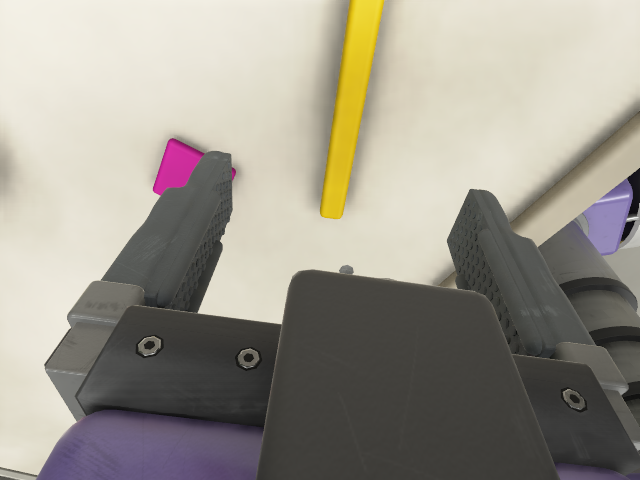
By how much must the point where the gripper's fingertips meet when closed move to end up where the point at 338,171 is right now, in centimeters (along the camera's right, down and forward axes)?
(0.0, -2.5, 7.2)

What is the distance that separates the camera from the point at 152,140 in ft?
0.798

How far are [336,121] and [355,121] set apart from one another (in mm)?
11

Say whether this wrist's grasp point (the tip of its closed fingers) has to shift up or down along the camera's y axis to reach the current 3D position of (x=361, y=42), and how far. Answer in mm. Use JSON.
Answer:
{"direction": "up", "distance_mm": 80}

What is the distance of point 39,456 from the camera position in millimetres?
620

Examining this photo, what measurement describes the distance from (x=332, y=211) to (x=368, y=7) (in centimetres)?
11.7

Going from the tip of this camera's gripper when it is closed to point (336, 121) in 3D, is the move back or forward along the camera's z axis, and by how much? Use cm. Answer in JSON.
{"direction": "forward", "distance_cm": 5.3}

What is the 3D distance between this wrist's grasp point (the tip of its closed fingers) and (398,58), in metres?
0.099

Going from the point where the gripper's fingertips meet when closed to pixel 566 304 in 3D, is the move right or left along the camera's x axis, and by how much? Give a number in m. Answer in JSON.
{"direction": "right", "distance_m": 0.057}

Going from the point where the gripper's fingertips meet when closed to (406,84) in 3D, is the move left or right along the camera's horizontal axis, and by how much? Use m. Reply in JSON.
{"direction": "right", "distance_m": 0.038}

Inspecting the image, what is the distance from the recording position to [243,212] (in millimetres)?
276

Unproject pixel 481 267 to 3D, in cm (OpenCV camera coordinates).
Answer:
(5.6, 0.9, 12.9)

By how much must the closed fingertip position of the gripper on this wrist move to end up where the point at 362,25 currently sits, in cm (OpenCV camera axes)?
(0.9, -8.5, 2.2)

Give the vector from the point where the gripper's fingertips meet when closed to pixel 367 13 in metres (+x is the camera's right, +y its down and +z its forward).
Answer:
(0.011, -0.089, 0.019)

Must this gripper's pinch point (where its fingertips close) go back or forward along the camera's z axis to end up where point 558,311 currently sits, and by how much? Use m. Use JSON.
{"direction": "back", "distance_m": 0.056}

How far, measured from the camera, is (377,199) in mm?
262

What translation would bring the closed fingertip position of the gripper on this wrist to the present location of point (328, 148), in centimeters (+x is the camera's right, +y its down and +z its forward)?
(-0.6, -3.9, 7.1)

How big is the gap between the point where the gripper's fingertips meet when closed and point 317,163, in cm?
9.7

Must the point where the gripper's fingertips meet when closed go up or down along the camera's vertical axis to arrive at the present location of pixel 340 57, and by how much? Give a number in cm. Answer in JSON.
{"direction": "up", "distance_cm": 8.3}
